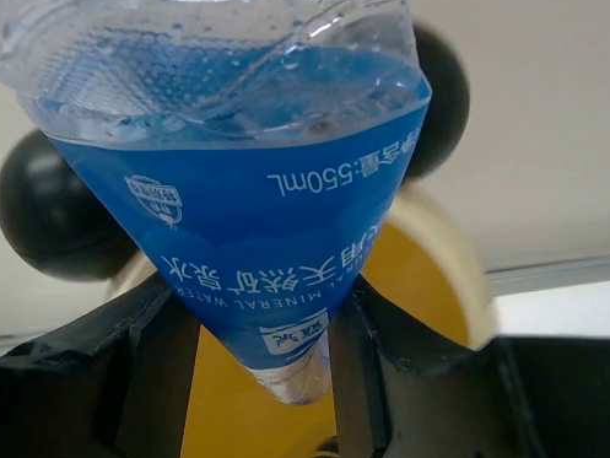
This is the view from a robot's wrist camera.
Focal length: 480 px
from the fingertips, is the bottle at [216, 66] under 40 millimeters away no
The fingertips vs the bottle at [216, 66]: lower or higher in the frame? lower
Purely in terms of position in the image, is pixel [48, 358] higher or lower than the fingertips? lower
